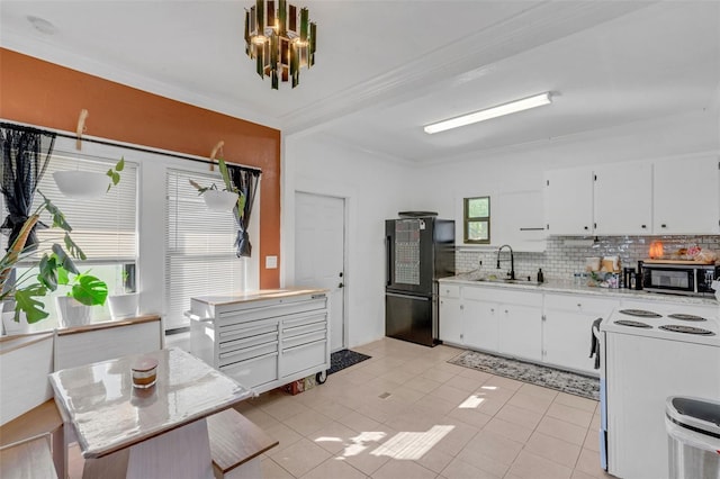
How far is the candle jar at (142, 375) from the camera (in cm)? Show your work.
Edges: (144, 357), (144, 389)
True size ≈ 13.2 cm
Size in the image = 389 − 357 = 32 px
Focal length ≈ 340 px
Distance from the camera = focal length × true size ÷ size in the image = 340 × 13.2 ÷ 32 = 140.2 cm
